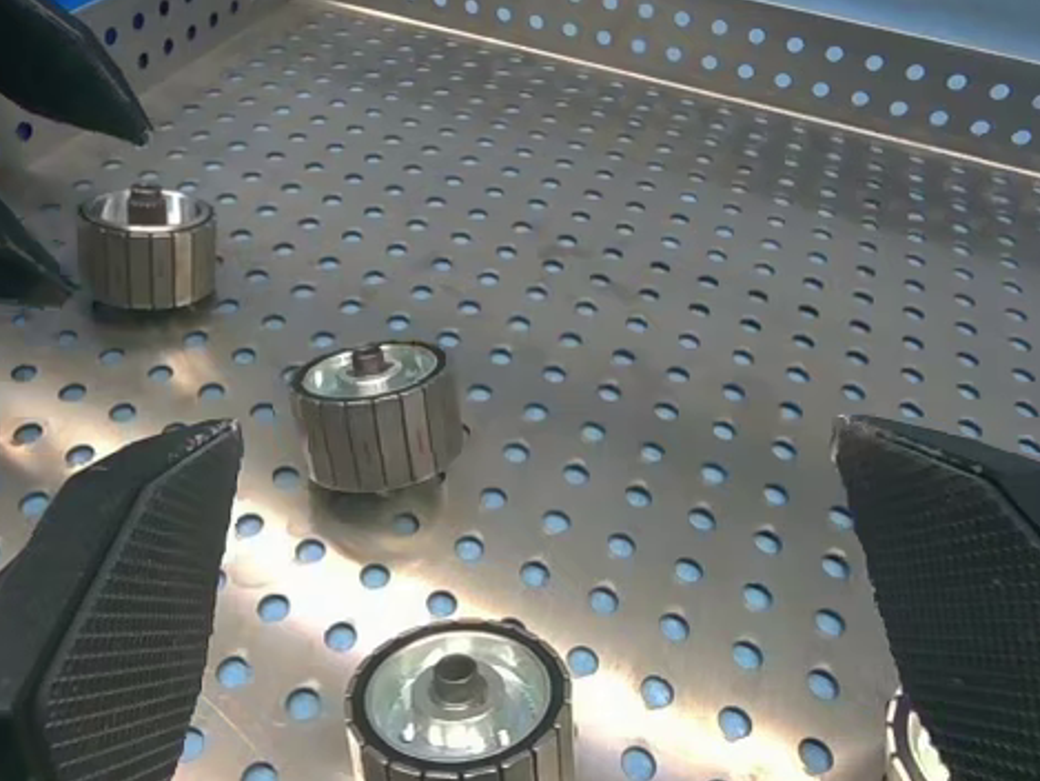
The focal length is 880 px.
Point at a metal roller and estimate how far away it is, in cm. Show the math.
Location: (462, 706)
Edges: (351, 749), (573, 749)
Size in the image = 573 - 351 = 222 px
True size ≈ 3.6 cm
Distance = focal length × true size / size in the image = 880 × 3.6 / 222 = 14.3 cm
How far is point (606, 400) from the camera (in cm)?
24.4
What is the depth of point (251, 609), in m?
0.187
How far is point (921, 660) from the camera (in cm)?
8.4
